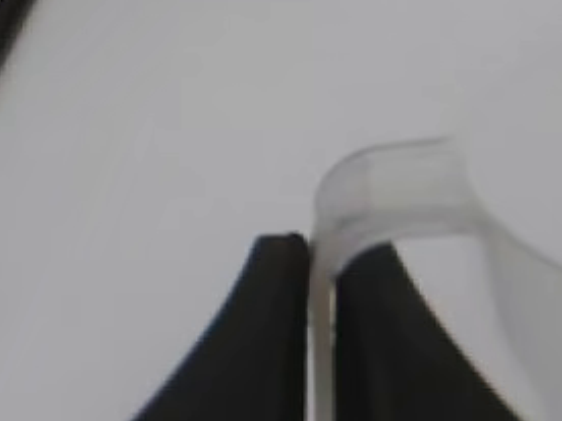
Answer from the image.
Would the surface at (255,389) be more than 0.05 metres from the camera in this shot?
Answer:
yep
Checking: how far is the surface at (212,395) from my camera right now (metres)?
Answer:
0.088 metres
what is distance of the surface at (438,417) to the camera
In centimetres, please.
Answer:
8.5 centimetres
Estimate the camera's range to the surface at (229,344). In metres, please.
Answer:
0.096 metres
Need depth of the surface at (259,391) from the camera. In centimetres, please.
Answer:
8.9 centimetres
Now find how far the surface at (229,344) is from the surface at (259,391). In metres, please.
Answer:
0.008 metres
